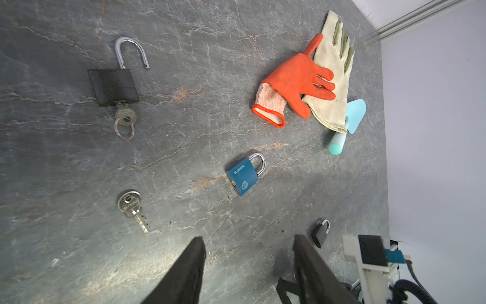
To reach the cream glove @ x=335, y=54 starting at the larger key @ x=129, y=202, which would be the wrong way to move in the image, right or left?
left
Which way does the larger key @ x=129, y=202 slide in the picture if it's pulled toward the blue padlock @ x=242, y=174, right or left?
right
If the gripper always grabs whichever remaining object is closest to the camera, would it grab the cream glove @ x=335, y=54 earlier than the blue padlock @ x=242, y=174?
no
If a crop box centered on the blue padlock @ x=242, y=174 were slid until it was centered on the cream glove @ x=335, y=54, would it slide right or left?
right
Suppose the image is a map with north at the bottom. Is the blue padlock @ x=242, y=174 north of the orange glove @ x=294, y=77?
yes
